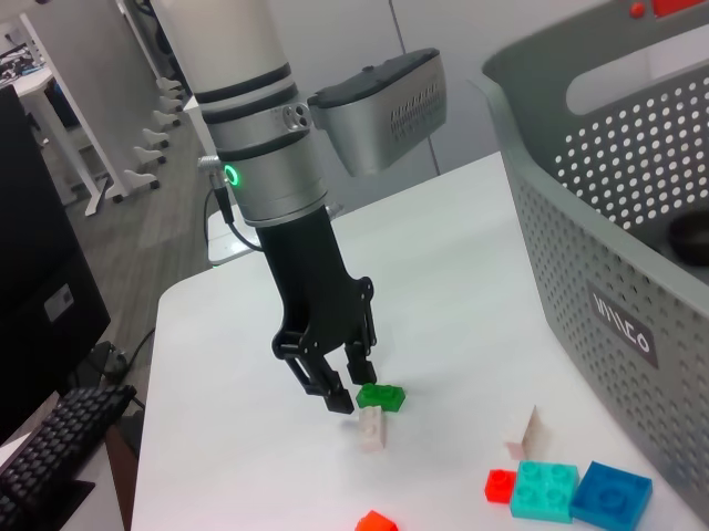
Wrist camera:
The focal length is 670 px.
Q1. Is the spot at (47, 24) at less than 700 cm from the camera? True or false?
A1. True.

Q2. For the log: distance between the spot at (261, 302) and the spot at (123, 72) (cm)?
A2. The segment joining the spot at (261, 302) and the spot at (123, 72) has a length of 379 cm.

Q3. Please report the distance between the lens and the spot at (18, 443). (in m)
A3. From the lens, the spot at (18, 443) is about 0.93 m away.

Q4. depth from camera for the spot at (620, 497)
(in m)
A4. The camera is separated from the spot at (620, 497) by 0.34 m.

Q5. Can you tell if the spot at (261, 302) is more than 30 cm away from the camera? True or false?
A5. True.

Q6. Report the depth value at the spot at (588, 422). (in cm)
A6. In camera coordinates, the spot at (588, 422) has a depth of 40 cm.

